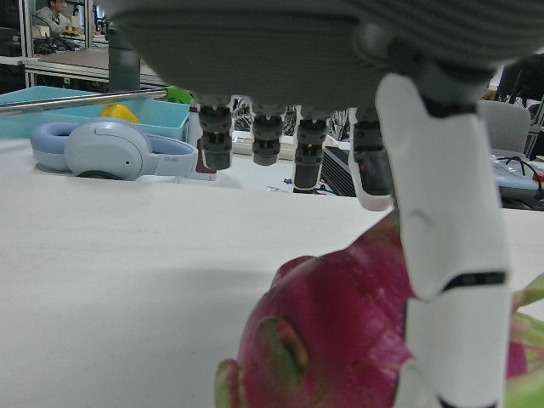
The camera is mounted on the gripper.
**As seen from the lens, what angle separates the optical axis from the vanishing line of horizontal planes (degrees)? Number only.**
23

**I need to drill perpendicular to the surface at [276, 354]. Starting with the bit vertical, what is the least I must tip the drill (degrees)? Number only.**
60

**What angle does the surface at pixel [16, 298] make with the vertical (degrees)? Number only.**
90

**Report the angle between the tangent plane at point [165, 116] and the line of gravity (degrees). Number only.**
8

